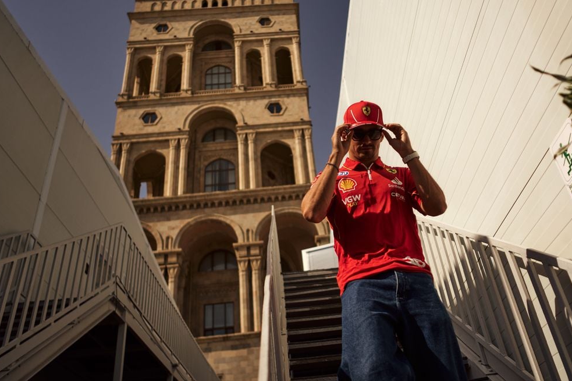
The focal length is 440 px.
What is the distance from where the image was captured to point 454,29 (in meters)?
5.19

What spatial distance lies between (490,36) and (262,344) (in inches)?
152

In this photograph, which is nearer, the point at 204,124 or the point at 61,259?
the point at 61,259

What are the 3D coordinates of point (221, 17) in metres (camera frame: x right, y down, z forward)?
(-4.53, -12.13, 31.19)

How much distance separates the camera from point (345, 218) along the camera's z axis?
238 cm

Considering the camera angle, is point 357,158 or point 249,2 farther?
point 249,2

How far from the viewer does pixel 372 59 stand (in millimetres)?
9122

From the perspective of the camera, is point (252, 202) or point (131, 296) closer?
point (131, 296)

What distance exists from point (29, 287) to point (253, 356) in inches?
628

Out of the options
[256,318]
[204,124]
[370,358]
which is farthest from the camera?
[204,124]

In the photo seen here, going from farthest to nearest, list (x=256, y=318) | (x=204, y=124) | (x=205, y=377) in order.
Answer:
(x=204, y=124) > (x=256, y=318) > (x=205, y=377)

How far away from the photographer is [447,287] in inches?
178

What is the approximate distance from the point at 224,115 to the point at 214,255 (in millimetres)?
8870

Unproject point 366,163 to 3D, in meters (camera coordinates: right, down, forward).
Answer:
(0.48, -0.16, 2.61)

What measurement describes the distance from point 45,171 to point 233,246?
46.5 ft

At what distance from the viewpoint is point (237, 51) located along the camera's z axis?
2924 centimetres

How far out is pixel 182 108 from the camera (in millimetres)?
26692

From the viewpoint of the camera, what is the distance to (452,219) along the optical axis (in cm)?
571

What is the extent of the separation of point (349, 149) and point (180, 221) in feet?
66.1

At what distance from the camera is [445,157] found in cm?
581

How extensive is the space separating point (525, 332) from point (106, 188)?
9899 millimetres

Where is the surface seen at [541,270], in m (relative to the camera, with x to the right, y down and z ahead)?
(1.97, 0.61, 3.35)

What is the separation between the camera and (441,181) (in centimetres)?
601
